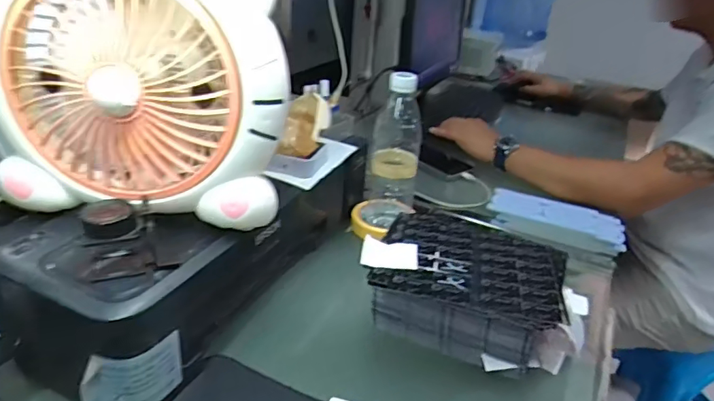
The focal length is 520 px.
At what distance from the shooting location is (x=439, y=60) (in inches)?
47.70

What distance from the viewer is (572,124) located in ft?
4.213

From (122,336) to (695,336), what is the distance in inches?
43.62

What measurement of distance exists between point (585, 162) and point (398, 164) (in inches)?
20.75

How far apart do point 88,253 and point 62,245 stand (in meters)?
0.032

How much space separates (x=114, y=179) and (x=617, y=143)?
1.062 meters

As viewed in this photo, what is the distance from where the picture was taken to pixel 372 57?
1.770 meters

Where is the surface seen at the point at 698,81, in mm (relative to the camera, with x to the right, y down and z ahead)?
(611, -214, 925)

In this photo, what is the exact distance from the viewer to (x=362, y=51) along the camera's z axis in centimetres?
178.8

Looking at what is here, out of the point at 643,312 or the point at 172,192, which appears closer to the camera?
the point at 172,192

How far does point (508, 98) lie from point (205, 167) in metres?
1.139

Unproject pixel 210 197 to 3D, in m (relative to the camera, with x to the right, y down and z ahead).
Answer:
(-0.131, -0.003, 0.461)

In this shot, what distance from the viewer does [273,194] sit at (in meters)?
0.478

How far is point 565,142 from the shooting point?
4.351 feet

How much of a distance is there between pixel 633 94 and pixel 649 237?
0.491m

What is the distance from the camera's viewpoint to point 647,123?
1259mm

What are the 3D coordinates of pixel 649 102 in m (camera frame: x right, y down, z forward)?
(0.714, -0.239, 1.263)

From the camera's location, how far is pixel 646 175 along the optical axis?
2.928 feet

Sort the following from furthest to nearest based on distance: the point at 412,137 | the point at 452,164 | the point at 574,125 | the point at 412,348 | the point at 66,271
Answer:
1. the point at 574,125
2. the point at 452,164
3. the point at 412,137
4. the point at 412,348
5. the point at 66,271

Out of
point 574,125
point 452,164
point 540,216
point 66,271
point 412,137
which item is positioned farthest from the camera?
point 574,125

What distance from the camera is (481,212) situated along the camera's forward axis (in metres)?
0.809

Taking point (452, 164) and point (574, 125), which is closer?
point (452, 164)

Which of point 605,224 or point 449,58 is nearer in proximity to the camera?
point 605,224
